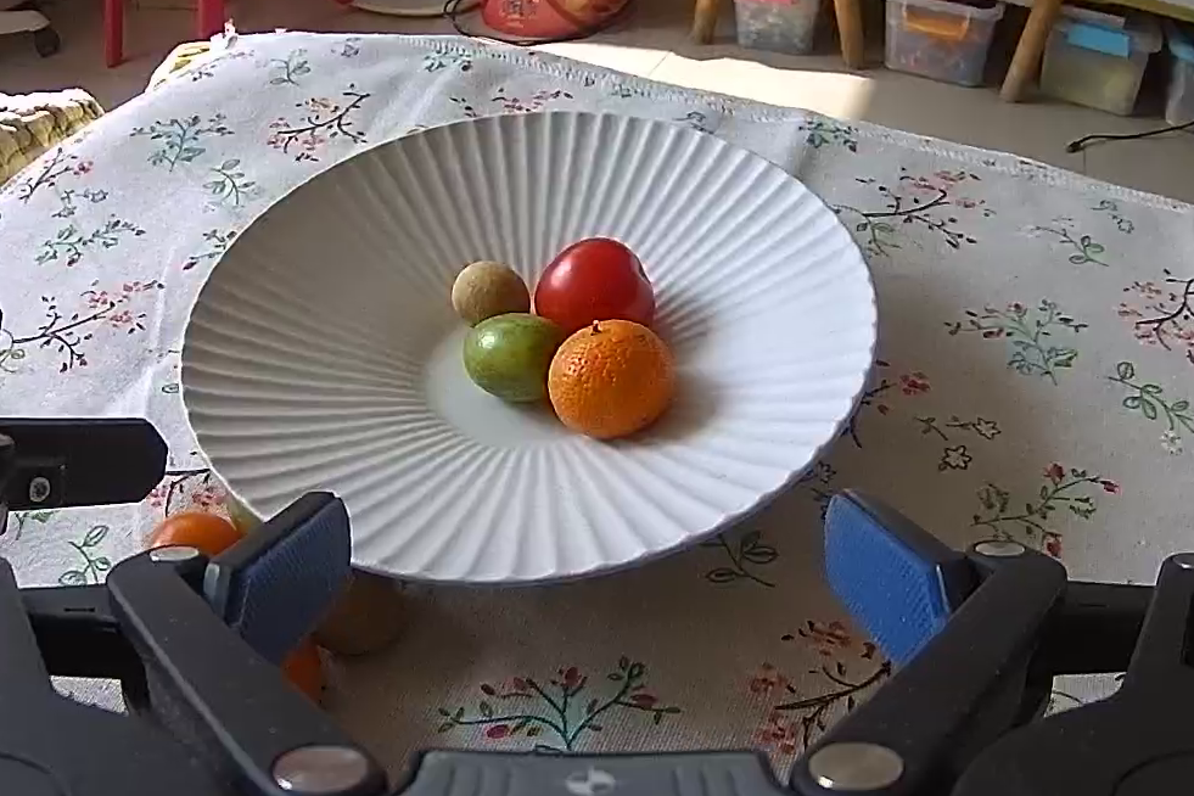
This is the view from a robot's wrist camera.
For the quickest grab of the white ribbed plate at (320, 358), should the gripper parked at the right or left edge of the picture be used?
left
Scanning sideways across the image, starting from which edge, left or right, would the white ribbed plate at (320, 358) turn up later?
right
